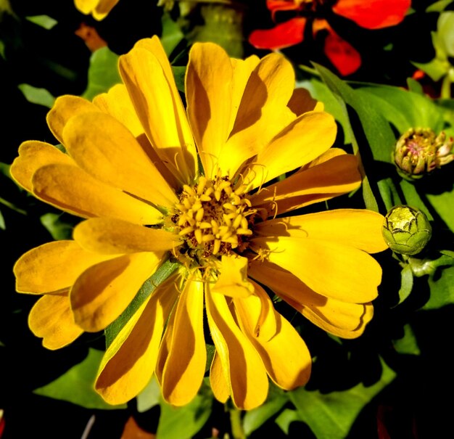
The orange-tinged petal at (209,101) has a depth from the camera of 14.8 cm.
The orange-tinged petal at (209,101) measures 0.8 cm across.
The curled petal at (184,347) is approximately 0.9 cm in width.
